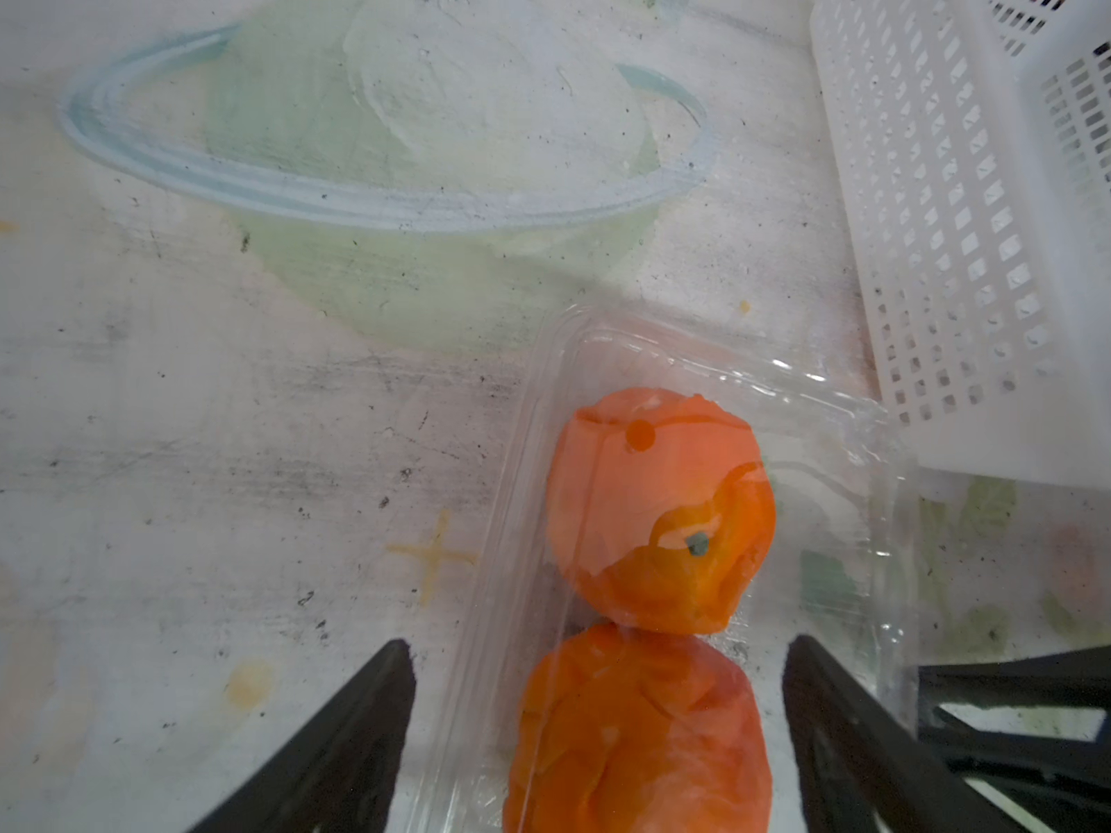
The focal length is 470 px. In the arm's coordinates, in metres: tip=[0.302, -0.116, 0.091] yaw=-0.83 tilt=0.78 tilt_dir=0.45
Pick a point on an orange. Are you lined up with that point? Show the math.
Orange: pixel (641, 736)
Spot straight below the gripper: (545, 612)
Offset right in the picture ≈ 0.018 m
Offset up in the picture ≈ -0.023 m
Picture right, in the arm's axes = (cos(yaw), sin(yaw)) = (cos(-0.83), sin(-0.83)) = (0.675, -0.738)
Picture up, in the arm's axes = (-sin(yaw), cos(yaw)) = (0.738, 0.675)
Move = offset right × picture right + offset up × picture up = 0.018 × (0.675, -0.738) + (-0.023) × (0.738, 0.675) = (-0.005, -0.029) m
Target = tip + move = (0.302, -0.116) + (-0.005, -0.029) = (0.297, -0.145) m
Distance to move = √((-0.005)² + (-0.029)²) = 0.029 m
Lined up (within 0.02 m)? 0.029 ≥ 0.02, so no
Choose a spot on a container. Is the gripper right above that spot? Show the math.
Container: pixel (835, 585)
Spot straight below the gripper: (545, 612)
Offset right in the picture ≈ 0.130 m
Offset up in the picture ≈ 0.006 m
Picture right, in the arm's axes = (cos(yaw), sin(yaw)) = (cos(-0.83), sin(-0.83)) = (0.675, -0.738)
Picture up, in the arm's axes = (-sin(yaw), cos(yaw)) = (0.738, 0.675)
Move = offset right × picture right + offset up × picture up = 0.130 × (0.675, -0.738) + 0.006 × (0.738, 0.675) = (0.092, -0.092) m
Target = tip + move = (0.302, -0.116) + (0.092, -0.092) = (0.394, -0.208) m
Distance to move = √(0.092² + (-0.092)²) = 0.130 m
Lined up (within 0.02 m)? 0.130 ≥ 0.02, so no
